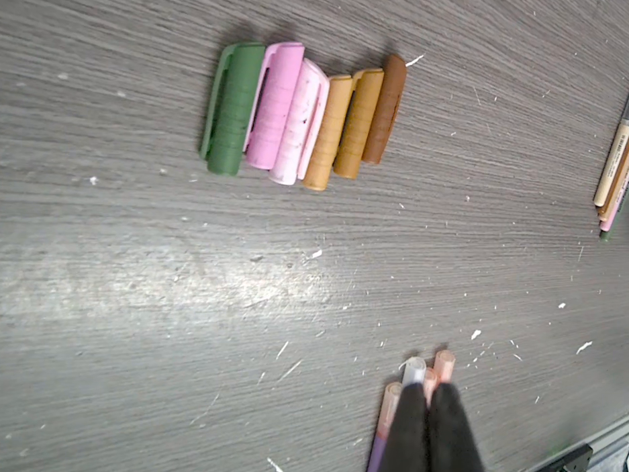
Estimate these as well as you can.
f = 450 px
### Please report the distance between the lens and the point at <337, 357>. Measure in inches.
It's 12 in away.

### Tell me which of the point at <379, 287> and the point at <595, 130> sits nearer to the lens.
The closer one is the point at <379, 287>.

### how far away is the point at <431, 291> from the point at <411, 316>
Measure in inches.
1 in

### Tell me the distance from the viewpoint to the point at <396, 286>. Measure in inches.
That's 12 in.

